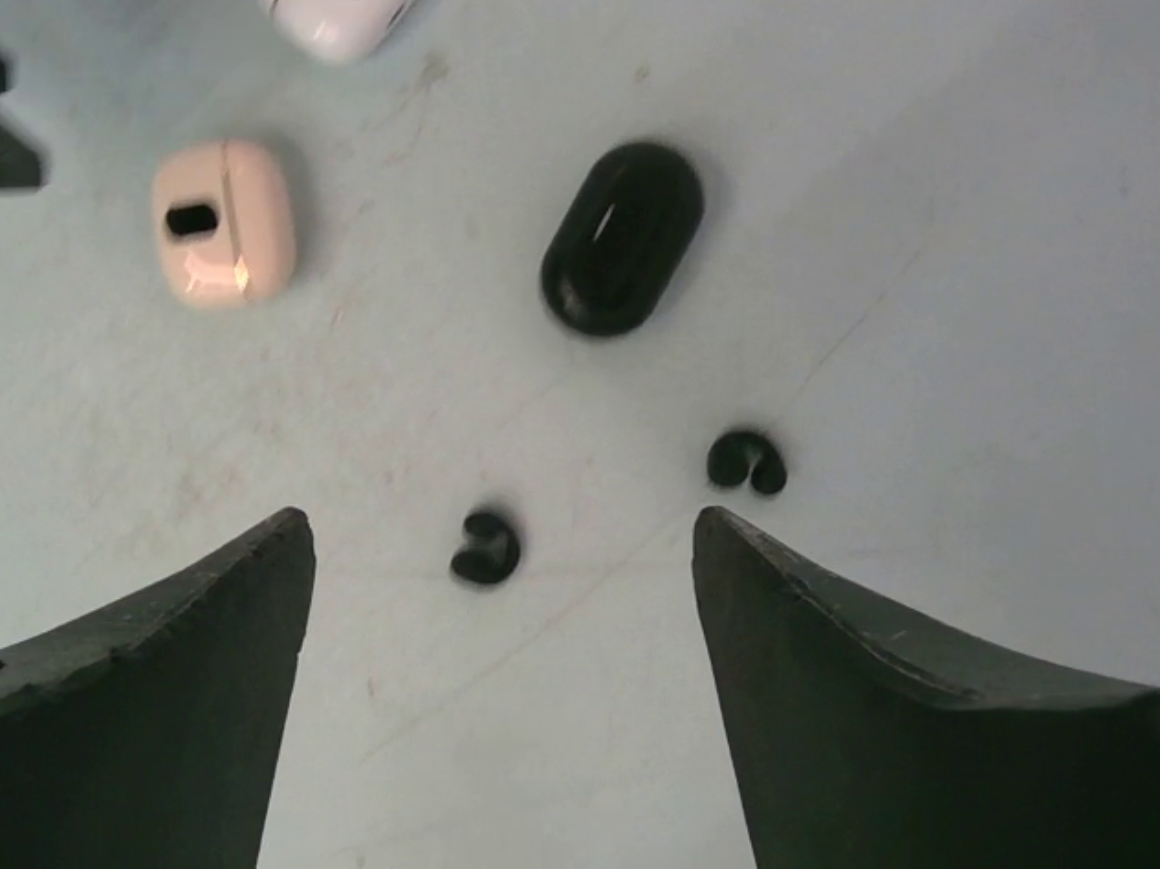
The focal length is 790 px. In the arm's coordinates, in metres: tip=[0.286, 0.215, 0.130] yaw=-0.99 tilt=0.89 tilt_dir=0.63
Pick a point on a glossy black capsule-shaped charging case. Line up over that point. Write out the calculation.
Glossy black capsule-shaped charging case: at (634, 217)
Where the gripper would land: (527, 482)
Gap right in the picture ≈ 0.036 m
Gap up in the picture ≈ 0.084 m
Picture right, in the arm's axes = (cos(yaw), sin(yaw)) = (cos(-0.99), sin(-0.99)) = (0.549, -0.836)
Picture up, in the arm's axes = (-sin(yaw), cos(yaw)) = (0.836, 0.549)
Move = gap right × picture right + gap up × picture up = 0.036 × (0.549, -0.836) + 0.084 × (0.836, 0.549) = (0.090, 0.016) m
New position = tip + move = (0.286, 0.215) + (0.090, 0.016) = (0.376, 0.231) m
Distance to move = √(0.090² + 0.016²) = 0.091 m
Lined up to begin with (within 0.02 m)? 0.091 ≥ 0.02, so no
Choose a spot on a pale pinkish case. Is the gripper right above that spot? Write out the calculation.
Pale pinkish case: at (218, 191)
Where the gripper would land: (527, 482)
Gap right in the picture ≈ -0.096 m
Gap up in the picture ≈ 0.095 m
Picture right, in the arm's axes = (cos(yaw), sin(yaw)) = (cos(-0.99), sin(-0.99)) = (0.549, -0.836)
Picture up, in the arm's axes = (-sin(yaw), cos(yaw)) = (0.836, 0.549)
Move = gap right × picture right + gap up × picture up = -0.096 × (0.549, -0.836) + 0.095 × (0.836, 0.549) = (0.027, 0.132) m
New position = tip + move = (0.286, 0.215) + (0.027, 0.132) = (0.313, 0.347) m
Distance to move = √(0.027² + 0.132²) = 0.135 m
Lined up (within 0.02 m)? 0.135 ≥ 0.02, so no
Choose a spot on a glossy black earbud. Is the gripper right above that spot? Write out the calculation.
Glossy black earbud: at (741, 457)
Where the gripper would land: (527, 482)
Gap right in the picture ≈ 0.071 m
Gap up in the picture ≈ 0.008 m
Picture right, in the arm's axes = (cos(yaw), sin(yaw)) = (cos(-0.99), sin(-0.99)) = (0.549, -0.836)
Picture up, in the arm's axes = (-sin(yaw), cos(yaw)) = (0.836, 0.549)
Move = gap right × picture right + gap up × picture up = 0.071 × (0.549, -0.836) + 0.008 × (0.836, 0.549) = (0.046, -0.055) m
New position = tip + move = (0.286, 0.215) + (0.046, -0.055) = (0.332, 0.160) m
Distance to move = √(0.046² + (-0.055)²) = 0.072 m
Lined up (within 0.02 m)? 0.072 ≥ 0.02, so no
